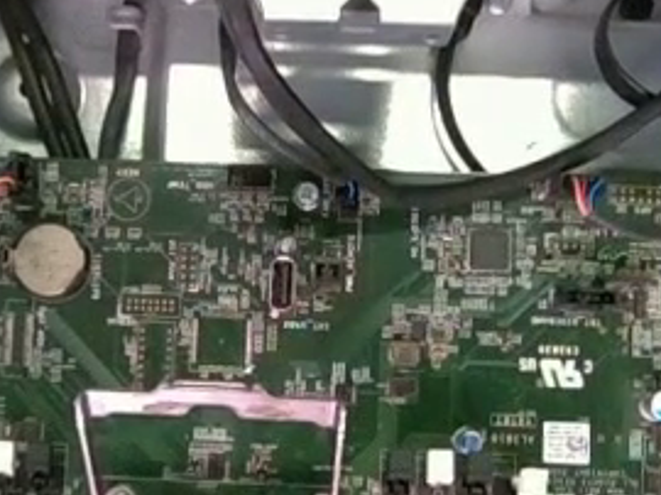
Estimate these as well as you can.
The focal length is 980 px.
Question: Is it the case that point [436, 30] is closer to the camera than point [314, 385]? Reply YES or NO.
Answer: YES

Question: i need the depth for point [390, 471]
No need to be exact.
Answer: Approximately 10 inches.

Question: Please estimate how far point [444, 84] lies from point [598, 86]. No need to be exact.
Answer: approx 2 inches

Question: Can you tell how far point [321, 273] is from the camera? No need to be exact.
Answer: 11 inches, roughly.

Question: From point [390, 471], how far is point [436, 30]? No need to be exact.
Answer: ~4 inches

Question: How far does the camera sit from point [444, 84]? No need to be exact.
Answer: Point [444, 84] sits about 11 inches away.

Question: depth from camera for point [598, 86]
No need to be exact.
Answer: About 12 inches.

